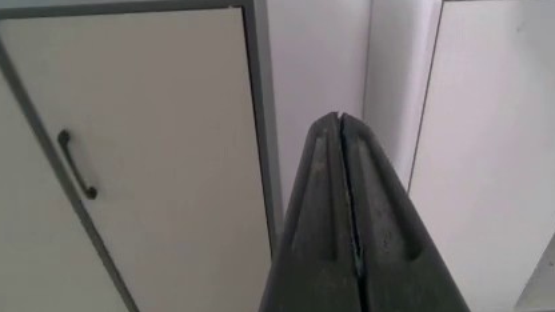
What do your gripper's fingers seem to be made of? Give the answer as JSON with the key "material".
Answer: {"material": "plastic"}
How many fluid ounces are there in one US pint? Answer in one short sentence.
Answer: One US pint is 16 US fluid ounces.
The spot at pixel (238, 146) or the spot at pixel (503, 232): which one is nearer the camera? Use a full sentence.
Answer: Between the spot at pixel (238, 146) and the spot at pixel (503, 232), the lens is nearest to the spot at pixel (238, 146).
Which of the spot at pixel (79, 28) or the spot at pixel (56, 279) is the shorter distance from the camera? Use a full sentence.
Answer: In the comparison between the spot at pixel (79, 28) and the spot at pixel (56, 279), the closer to the camera is the spot at pixel (79, 28).
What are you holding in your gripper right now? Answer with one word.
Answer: Nothing
Which one is closer to the lens, the door panel at (519, 142) or the spot at pixel (112, 7), in this image? Use a full sentence.
Answer: Measured from the camera, the closer of the door panel at (519, 142) and the spot at pixel (112, 7) is the spot at pixel (112, 7).
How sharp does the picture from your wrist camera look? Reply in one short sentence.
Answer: The picture is somewhat soft and lacks fine detail.
Quick one: depth of the spot at pixel (538, 143)? Use a full sentence.
Answer: The spot at pixel (538, 143) lies at roughly 20.0 inches from the camera.
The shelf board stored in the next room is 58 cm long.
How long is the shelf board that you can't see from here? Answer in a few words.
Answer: 58 cm long
